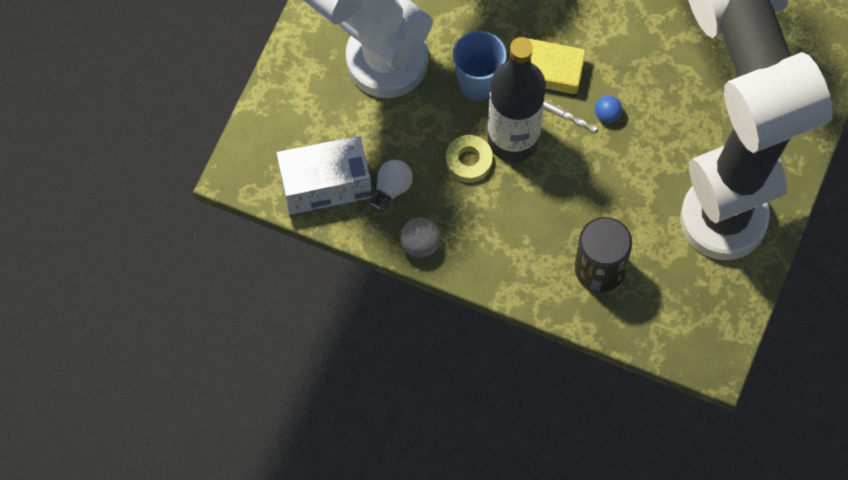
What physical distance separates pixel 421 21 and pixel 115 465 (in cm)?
124.6

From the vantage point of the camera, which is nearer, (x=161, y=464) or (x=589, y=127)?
(x=589, y=127)

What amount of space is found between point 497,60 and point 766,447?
1.121 metres

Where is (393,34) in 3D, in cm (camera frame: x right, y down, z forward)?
(-4.3, -28.8, 322.4)

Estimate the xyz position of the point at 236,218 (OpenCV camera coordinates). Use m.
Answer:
(-0.348, -0.040, 4.273)

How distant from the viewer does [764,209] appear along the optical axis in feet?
10.740

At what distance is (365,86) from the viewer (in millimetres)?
3354

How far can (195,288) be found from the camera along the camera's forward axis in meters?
4.223

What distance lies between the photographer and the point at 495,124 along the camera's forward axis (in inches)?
127.82

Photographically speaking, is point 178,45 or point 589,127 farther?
point 178,45

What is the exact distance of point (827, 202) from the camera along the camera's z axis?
4285 mm

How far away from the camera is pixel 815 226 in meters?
4.268

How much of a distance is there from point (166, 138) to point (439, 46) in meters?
1.060

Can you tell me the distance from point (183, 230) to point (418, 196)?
104.3cm

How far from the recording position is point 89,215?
427.5cm

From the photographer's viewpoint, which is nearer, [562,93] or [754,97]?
[754,97]

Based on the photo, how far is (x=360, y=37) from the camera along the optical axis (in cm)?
325.8

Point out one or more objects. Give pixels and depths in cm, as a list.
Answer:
- ball (608, 109): 332.7 cm
- can (603, 254): 316.8 cm
